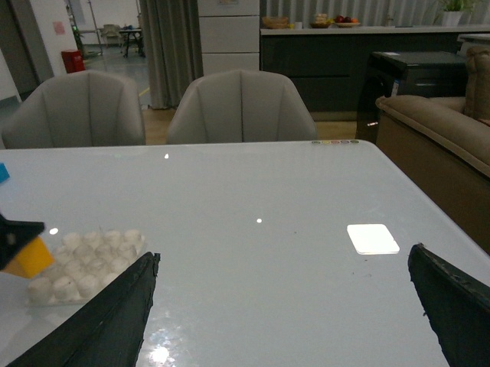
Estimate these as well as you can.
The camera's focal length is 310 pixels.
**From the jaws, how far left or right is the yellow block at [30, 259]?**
Left 251 mm

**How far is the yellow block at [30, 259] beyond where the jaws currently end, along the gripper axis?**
177 mm

